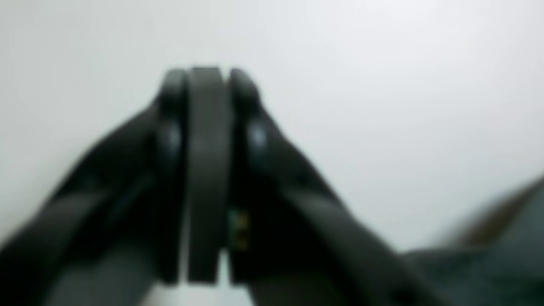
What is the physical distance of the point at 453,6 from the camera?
168 millimetres

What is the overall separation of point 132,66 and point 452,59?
0.101 metres

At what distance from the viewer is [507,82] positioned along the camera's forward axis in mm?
169

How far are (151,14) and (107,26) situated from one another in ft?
0.050

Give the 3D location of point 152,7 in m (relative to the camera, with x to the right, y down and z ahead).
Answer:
(-0.039, -0.048, 0.162)

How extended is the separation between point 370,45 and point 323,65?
0.016 metres

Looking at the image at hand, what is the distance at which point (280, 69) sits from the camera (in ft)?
0.540

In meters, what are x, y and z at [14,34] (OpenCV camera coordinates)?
(-0.086, -0.040, 0.160)

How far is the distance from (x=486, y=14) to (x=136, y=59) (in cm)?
11.1

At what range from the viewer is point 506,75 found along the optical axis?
6.64 inches

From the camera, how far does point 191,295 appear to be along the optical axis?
0.164 meters

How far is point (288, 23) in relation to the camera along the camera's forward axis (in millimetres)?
165

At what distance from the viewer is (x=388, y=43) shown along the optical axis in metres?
0.167

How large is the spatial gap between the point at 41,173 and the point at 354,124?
4.03 inches

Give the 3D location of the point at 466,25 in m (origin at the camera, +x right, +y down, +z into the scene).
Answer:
(0.059, -0.040, 0.168)

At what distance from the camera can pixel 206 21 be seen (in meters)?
0.163

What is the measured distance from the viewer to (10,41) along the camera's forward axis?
0.160m
